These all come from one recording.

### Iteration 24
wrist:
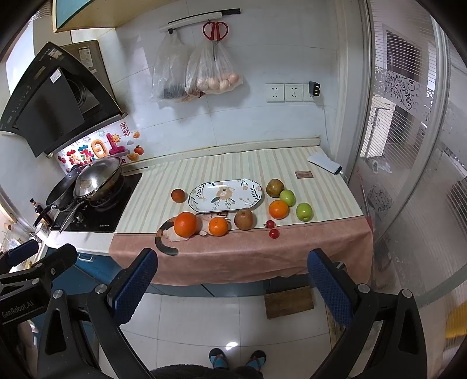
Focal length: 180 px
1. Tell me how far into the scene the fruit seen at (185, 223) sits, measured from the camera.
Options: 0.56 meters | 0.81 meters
0.56 meters
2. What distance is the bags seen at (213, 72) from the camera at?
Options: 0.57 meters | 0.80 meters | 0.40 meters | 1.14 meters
0.57 meters

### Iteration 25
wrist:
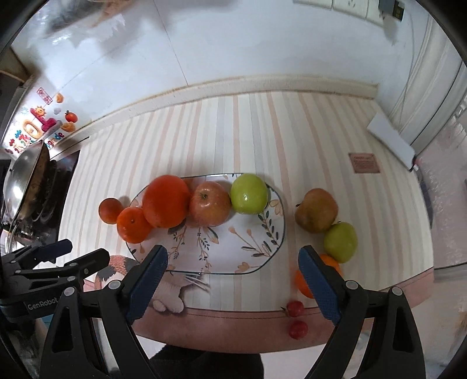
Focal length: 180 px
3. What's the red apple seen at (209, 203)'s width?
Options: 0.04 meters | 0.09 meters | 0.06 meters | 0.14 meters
0.06 meters
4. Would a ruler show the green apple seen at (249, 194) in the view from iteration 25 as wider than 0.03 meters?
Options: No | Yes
Yes
